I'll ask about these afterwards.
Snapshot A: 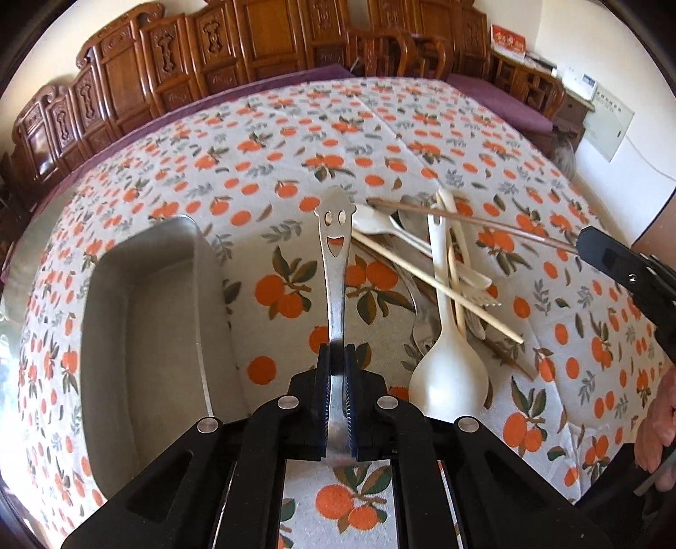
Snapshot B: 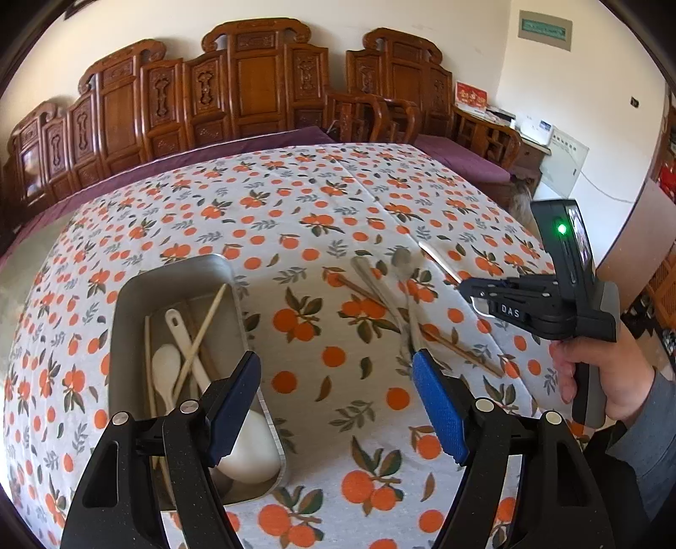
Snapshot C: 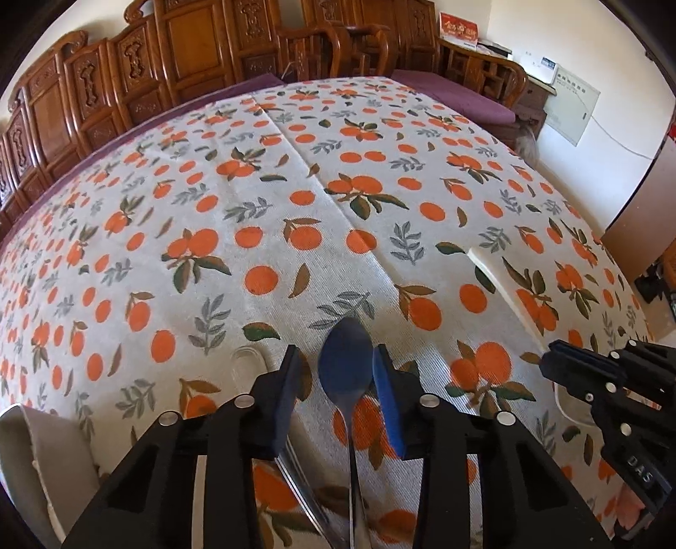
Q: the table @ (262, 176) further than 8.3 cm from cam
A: yes
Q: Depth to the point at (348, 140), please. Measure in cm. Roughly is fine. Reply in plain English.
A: From the viewpoint of this photo, the point at (348, 140) is 24 cm away.
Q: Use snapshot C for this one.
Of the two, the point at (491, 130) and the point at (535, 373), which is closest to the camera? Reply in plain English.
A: Between the point at (491, 130) and the point at (535, 373), the lens is nearest to the point at (535, 373).
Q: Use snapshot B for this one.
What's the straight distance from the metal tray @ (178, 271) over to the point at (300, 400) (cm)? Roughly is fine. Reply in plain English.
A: Straight-line distance, the metal tray @ (178, 271) to the point at (300, 400): 17 cm.
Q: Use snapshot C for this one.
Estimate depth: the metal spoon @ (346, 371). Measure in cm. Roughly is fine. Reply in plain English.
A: The camera is separated from the metal spoon @ (346, 371) by 12 cm.
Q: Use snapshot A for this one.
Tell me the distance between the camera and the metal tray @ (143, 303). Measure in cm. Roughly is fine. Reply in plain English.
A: The image puts the metal tray @ (143, 303) at a depth of 19 cm.
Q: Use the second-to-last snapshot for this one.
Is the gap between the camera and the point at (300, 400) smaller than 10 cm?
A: no
